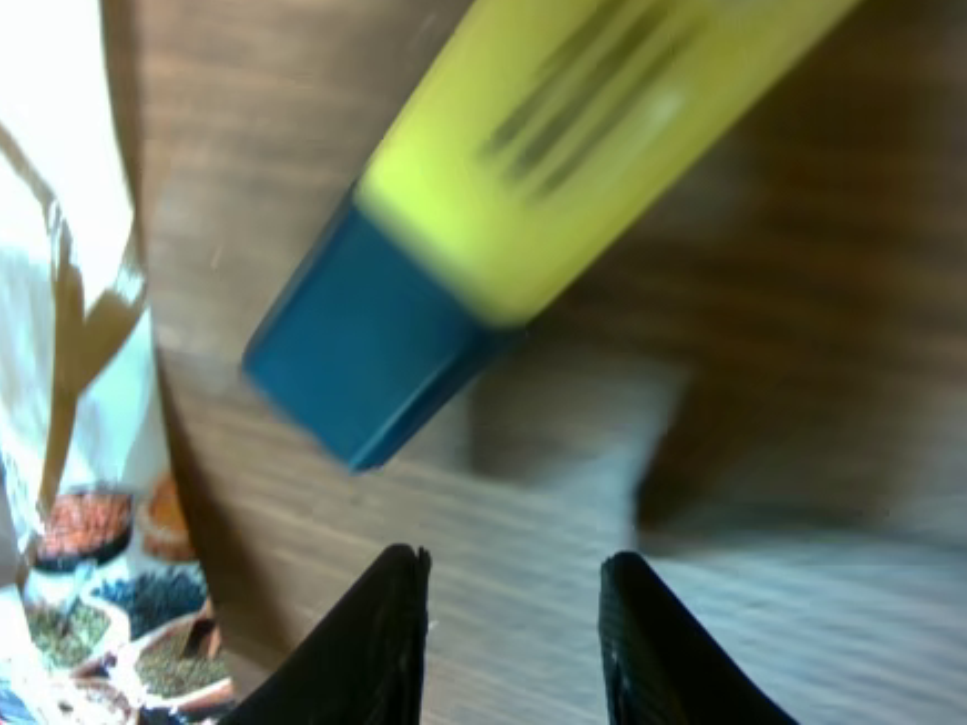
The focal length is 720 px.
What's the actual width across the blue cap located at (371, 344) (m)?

My estimate is 0.023 metres.

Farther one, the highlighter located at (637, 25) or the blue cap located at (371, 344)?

It would be the blue cap.

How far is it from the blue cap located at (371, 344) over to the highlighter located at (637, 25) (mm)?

Roughly 45 millimetres.

